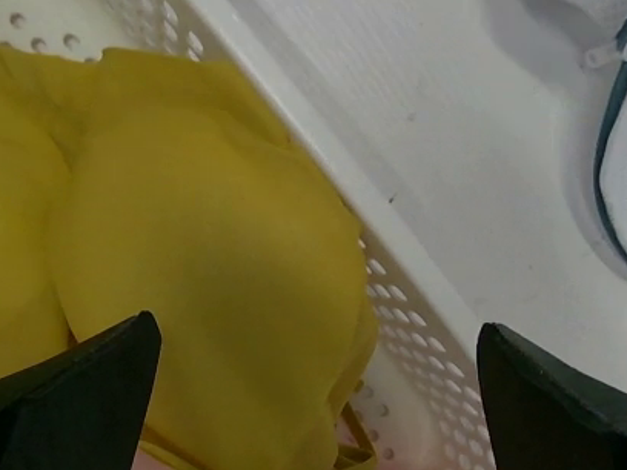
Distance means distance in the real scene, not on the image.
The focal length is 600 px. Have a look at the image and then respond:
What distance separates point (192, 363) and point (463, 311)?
86 mm

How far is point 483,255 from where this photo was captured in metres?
0.28

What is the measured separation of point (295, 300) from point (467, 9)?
0.17 m

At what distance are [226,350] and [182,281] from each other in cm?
2.5

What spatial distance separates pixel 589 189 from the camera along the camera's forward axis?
0.29m

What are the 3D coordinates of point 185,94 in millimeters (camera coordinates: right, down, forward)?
(-40, -44, 192)

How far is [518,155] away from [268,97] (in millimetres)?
151

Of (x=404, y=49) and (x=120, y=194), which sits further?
(x=404, y=49)

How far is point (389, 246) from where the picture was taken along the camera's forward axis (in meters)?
0.18

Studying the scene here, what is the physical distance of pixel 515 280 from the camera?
0.28 meters

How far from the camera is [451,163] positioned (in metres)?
0.28

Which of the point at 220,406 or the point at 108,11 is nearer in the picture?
the point at 220,406

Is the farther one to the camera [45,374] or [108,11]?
[108,11]

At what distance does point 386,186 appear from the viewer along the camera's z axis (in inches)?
10.70

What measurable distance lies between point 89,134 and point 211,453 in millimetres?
118

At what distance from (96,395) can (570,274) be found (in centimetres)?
24.1

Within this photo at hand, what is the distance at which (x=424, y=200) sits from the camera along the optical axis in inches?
10.83

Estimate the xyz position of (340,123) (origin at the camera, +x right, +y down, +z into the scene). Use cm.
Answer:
(1.2, -4.9, 26.8)

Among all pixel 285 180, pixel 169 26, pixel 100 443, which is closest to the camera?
pixel 100 443

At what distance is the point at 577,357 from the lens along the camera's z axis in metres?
0.29

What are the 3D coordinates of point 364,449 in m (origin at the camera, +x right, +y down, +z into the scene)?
(0.022, 0.090, 0.247)

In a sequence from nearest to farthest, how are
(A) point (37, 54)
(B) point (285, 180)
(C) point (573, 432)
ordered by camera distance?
(C) point (573, 432)
(B) point (285, 180)
(A) point (37, 54)

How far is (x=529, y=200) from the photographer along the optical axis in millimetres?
283
